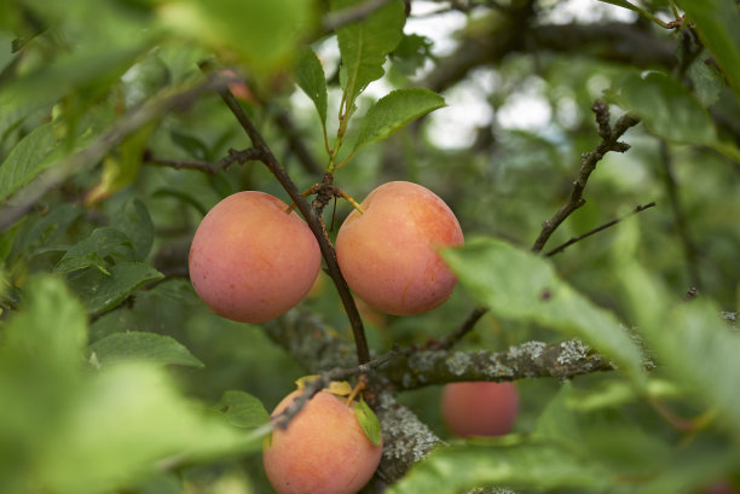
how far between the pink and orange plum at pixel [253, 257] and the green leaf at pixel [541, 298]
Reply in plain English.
It's about 11.6cm.
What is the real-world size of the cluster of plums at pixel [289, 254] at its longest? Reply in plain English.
Somewhere around 9.4cm.
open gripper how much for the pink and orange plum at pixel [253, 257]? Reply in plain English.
About 4.4cm.
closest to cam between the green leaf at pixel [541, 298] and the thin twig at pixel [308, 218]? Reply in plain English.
The green leaf, by the look of it.
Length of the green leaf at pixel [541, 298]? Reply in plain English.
It measures roughly 5.6cm.
